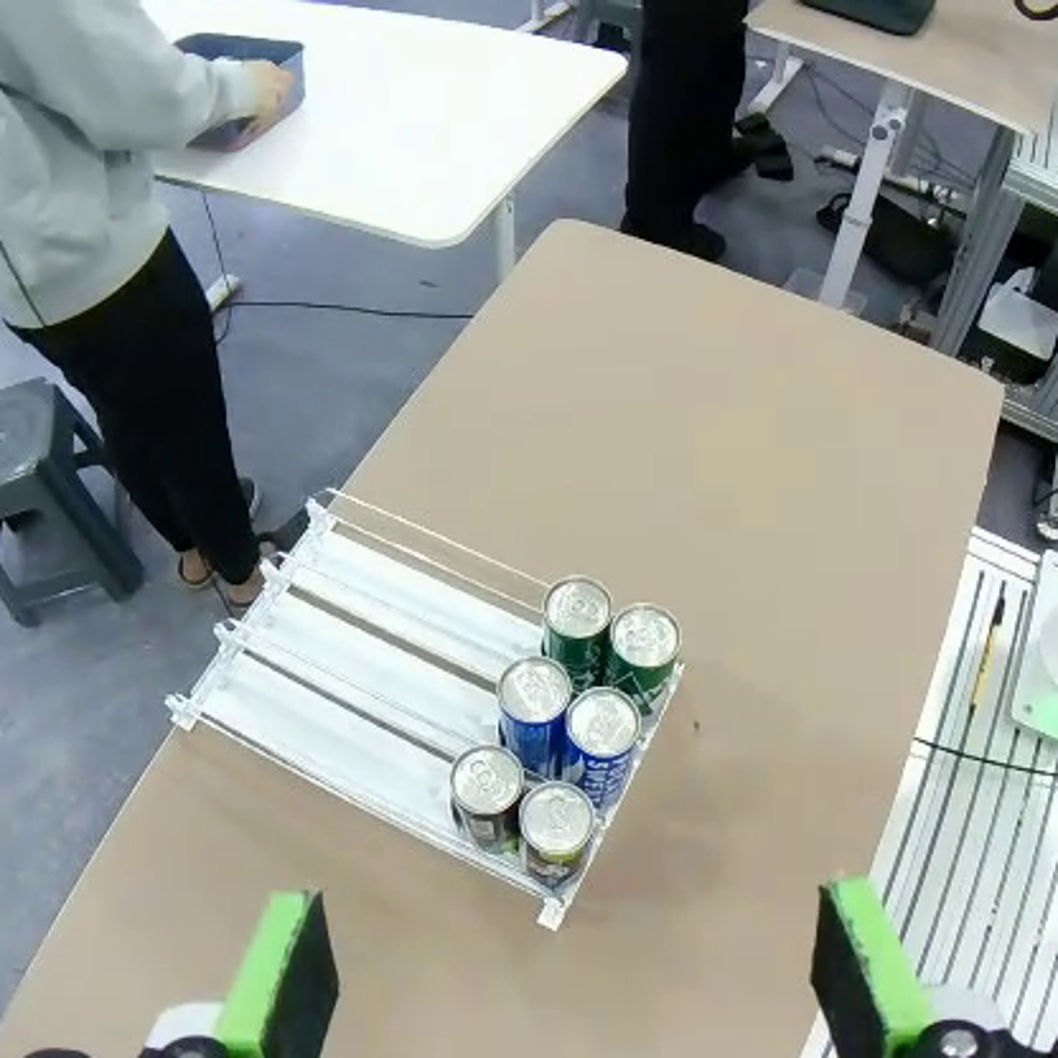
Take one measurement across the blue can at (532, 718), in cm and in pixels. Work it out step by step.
Real span: about 4.5 cm
Edge pixels: (502, 718), (565, 718)
Apparent span = 565 - 502 = 63 px
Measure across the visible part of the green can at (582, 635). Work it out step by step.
Real span: about 4.7 cm
Edge pixels: (545, 635), (609, 635)
Apparent span = 609 - 545 = 64 px
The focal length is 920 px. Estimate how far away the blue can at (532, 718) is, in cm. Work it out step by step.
Distance = focal length * real span / apparent span = 920 * 4.5 / 63 = 65.7 cm
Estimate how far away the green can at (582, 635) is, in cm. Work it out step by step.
Distance = focal length * real span / apparent span = 920 * 4.7 / 64 = 67.6 cm
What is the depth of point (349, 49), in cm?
132.4
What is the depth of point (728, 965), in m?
0.687
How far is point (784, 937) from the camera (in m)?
0.699
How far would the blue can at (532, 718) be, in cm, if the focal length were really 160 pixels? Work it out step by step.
Distance = focal length * real span / apparent span = 160 * 4.5 / 63 = 11.4 cm
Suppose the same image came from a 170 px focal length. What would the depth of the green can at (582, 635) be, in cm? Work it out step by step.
Distance = focal length * real span / apparent span = 170 * 4.7 / 64 = 12.5 cm
